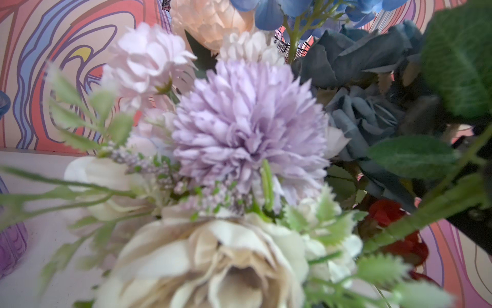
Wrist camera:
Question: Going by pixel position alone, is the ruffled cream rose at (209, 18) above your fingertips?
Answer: Yes

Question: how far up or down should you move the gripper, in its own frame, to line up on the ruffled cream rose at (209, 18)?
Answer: Up: 111 millimeters

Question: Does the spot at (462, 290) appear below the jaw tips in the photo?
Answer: Yes

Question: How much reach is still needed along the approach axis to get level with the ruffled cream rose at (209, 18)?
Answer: About 84 millimeters

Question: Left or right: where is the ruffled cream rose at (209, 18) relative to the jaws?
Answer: Left

